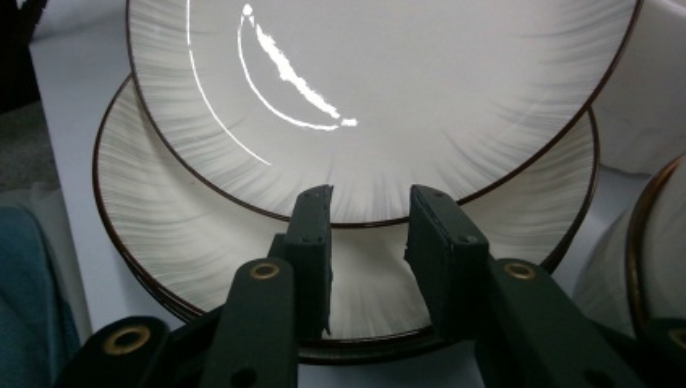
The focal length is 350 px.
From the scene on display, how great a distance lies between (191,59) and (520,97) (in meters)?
0.110

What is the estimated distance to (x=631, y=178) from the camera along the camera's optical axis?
0.152 m

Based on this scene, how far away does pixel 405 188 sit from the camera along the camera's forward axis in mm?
101

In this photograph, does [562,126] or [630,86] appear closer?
[562,126]

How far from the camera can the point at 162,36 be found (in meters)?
0.127

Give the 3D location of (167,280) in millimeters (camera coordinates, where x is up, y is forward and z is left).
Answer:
(-25, 101, 50)

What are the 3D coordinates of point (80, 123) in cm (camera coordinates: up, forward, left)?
(4.0, 19.6, 14.7)

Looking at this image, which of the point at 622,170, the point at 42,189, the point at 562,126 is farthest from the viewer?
the point at 42,189

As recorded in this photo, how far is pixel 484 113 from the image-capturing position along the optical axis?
0.106m

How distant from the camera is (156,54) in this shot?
0.407 ft

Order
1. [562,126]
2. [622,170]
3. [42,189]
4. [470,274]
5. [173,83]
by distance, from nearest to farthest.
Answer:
[470,274]
[562,126]
[173,83]
[622,170]
[42,189]

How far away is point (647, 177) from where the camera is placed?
0.153 metres

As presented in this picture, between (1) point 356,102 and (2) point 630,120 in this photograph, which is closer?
(1) point 356,102

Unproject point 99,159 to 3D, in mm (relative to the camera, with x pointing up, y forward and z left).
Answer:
(12, 124, 86)

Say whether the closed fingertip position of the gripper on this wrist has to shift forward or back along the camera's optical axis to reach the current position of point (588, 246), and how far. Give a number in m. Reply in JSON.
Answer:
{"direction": "forward", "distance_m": 0.023}

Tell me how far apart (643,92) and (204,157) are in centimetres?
15.7

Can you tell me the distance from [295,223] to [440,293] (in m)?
0.032

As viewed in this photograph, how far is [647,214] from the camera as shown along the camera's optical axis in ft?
0.231

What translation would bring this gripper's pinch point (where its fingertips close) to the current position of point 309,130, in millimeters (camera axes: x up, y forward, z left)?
(27, 0, 19)

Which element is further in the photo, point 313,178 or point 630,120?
point 630,120

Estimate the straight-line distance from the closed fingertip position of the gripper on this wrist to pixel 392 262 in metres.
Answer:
0.018

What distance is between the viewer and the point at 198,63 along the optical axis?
12.4cm

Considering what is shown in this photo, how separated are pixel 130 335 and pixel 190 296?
4.1 cm

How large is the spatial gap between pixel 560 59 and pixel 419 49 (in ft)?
0.137

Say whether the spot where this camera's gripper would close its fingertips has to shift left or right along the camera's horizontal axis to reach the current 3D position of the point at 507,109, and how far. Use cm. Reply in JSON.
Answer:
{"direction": "right", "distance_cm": 4.0}

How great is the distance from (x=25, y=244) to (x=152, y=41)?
0.123 meters

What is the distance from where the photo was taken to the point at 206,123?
113 mm
